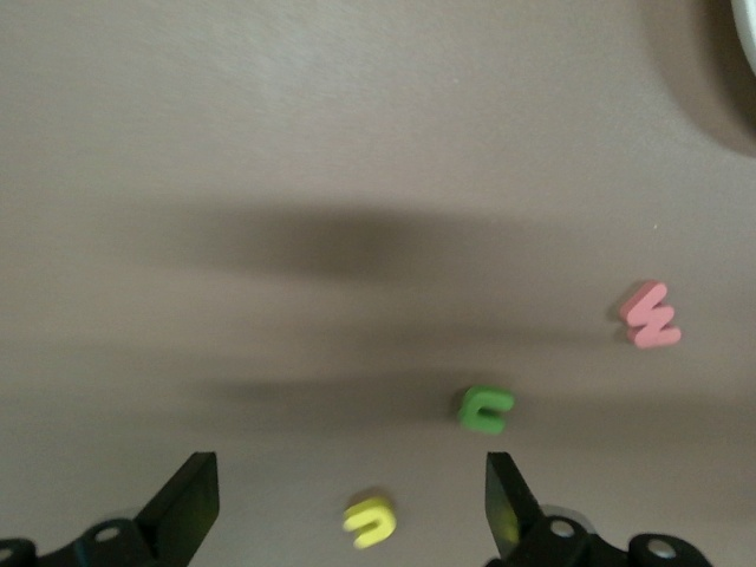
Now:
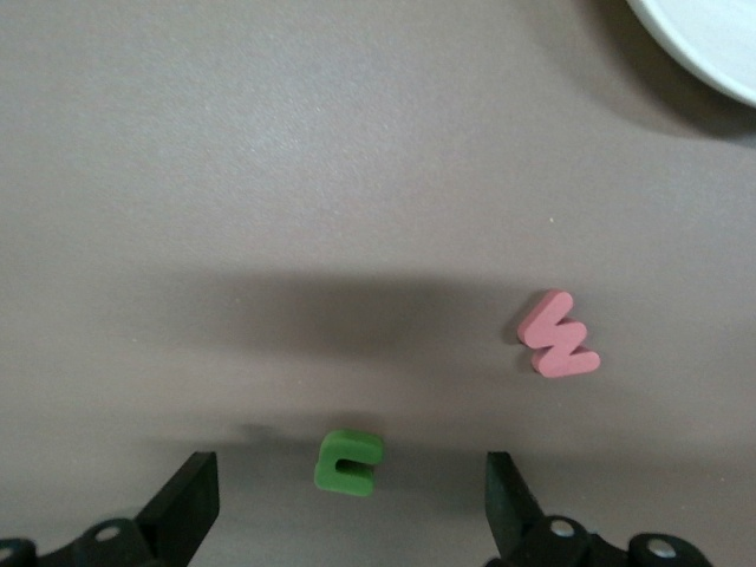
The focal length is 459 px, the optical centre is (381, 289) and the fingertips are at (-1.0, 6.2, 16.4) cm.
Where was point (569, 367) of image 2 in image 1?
[657, 340]
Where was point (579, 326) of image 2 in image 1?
[669, 309]
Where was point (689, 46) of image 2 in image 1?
out of view
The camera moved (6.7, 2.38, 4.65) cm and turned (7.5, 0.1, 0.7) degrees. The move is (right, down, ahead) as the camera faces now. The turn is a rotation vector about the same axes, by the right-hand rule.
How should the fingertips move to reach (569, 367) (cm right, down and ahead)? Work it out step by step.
In image 1: (657, 340)
Lens distortion: small
Corrected for the turn = (657, 340) rotated by (-7.5, -0.1, -0.7) degrees = (663, 399)
Disparity in x = 663 − 569 = 94 px
Pixels from centre = 663 − 381 = 282 px
Depth = (focal length × move right − pixels from centre × move ahead) ÷ disparity = (459 × 6.7 − 282 × 4.65) ÷ 94 = (3075.3 − 1311.3) ÷ 94 = 1764 ÷ 94 = 18.8 cm
Right of the camera = (x − centre x) × depth ÷ focal length = (569 − 381) × 18.8 ÷ 459 = 7.7 cm
Down from the camera = (y − centre y) × depth ÷ focal length = (367 − 289) × 18.8 ÷ 459 = 3.2 cm
From the fingertips = (right, down, depth) − fingertips = (7.7, 3.2, 18.8) − (-1.0, 6.2, 16.4) = (8.7, -3.0, 2.4) cm
Between the fingers? no
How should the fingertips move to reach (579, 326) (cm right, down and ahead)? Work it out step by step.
In image 1: (669, 309)
Lens distortion: small
Corrected for the turn = (669, 309) rotated by (-7.5, -0.1, -0.7) degrees = (672, 366)
Disparity in x = 672 − 579 = 93 px
Pixels from centre = 672 − 381 = 291 px
Depth = (focal length × move right − pixels from centre × move ahead) ÷ disparity = (459 × 6.7 − 291 × 4.65) ÷ 93 = (3075.3 − 1353.15) ÷ 93 = 1722.15 ÷ 93 = 18.5 cm
Right of the camera = (x − centre x) × depth ÷ focal length = (579 − 381) × 18.5 ÷ 459 = 8.0 cm
Down from the camera = (y − centre y) × depth ÷ focal length = (326 − 289) × 18.5 ÷ 459 = 1.5 cm
From the fingertips = (right, down, depth) − fingertips = (8.0, 1.5, 18.5) − (-1.0, 6.2, 16.4) = (9.0, -4.7, 2.1) cm
Between the fingers? no
